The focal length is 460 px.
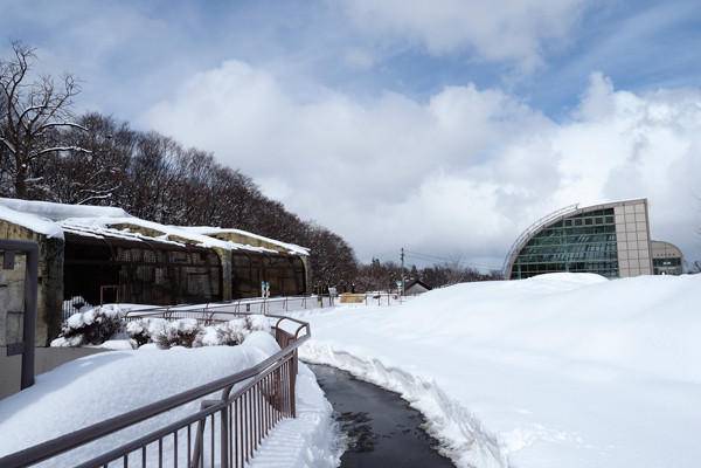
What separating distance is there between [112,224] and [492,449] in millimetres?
27261

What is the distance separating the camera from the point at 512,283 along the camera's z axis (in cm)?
1919

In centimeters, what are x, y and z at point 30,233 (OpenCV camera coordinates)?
(-970, -2, 1391)

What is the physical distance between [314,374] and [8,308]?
8126 mm

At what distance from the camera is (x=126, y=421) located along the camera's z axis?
2.61 metres

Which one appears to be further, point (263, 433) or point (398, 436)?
point (398, 436)

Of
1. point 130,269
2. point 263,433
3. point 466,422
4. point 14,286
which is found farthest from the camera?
point 130,269

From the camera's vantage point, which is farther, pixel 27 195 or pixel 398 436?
pixel 27 195

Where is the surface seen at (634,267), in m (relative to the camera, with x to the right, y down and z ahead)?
(35.13, 4.11, 56.56)

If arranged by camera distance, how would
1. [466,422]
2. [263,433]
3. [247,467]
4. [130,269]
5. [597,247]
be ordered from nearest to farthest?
[247,467]
[263,433]
[466,422]
[130,269]
[597,247]

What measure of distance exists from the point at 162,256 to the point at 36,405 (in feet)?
79.8

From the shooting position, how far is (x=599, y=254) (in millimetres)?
58938

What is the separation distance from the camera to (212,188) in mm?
53062

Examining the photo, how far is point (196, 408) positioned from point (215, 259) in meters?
26.8

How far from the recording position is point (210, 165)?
178ft

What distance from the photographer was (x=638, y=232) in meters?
56.6

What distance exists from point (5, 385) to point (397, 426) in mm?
6866

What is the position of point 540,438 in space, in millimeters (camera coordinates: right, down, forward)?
(2540, 2728, 6129)

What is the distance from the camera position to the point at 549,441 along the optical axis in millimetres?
5973

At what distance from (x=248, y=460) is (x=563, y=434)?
13.6ft

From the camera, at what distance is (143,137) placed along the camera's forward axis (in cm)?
4838

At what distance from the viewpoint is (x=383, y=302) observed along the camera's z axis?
38438 mm

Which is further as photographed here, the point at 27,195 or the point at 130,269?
the point at 27,195
